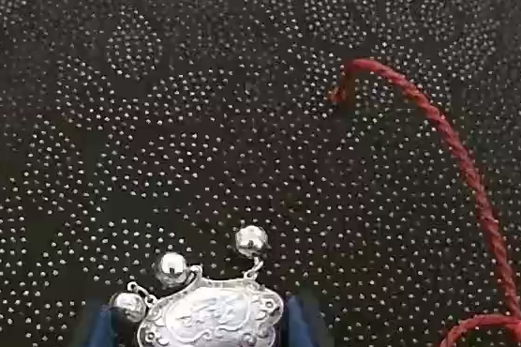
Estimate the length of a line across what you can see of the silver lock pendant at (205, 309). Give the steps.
Real size ~ 3.1 cm
Edges: (135, 334), (268, 288)
Size in the image = sqrt((268 - 135)**2 + (334 - 288)**2) = 141 px
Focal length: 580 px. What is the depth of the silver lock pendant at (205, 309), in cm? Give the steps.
Depth = focal length * real size / size in the image = 580 * 3.1 / 141 = 12.8 cm
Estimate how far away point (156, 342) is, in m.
0.12
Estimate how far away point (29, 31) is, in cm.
18.0
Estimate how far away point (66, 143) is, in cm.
15.6
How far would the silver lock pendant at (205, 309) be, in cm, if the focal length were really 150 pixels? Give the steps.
Depth = focal length * real size / size in the image = 150 * 3.1 / 141 = 3.3 cm
